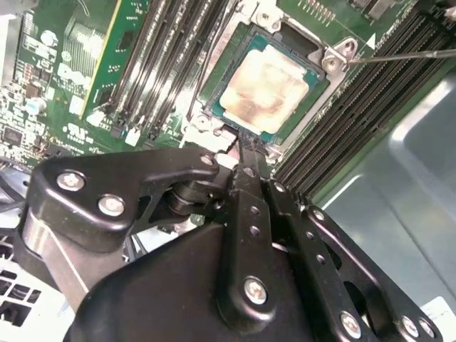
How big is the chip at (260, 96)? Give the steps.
True size ~ 4.8 cm
Edges: (242, 125), (287, 57)
Size in the image = sqrt((287 - 242)**2 + (125 - 57)**2) = 82 px
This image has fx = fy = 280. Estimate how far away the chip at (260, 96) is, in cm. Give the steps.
Distance = focal length * true size / size in the image = 280 * 4.8 / 82 = 16.4 cm
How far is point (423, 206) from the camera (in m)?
0.151
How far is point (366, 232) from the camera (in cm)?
17.6
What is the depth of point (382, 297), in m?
0.089
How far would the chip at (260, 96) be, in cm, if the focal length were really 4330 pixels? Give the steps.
Distance = focal length * true size / size in the image = 4330 * 4.8 / 82 = 253.5 cm
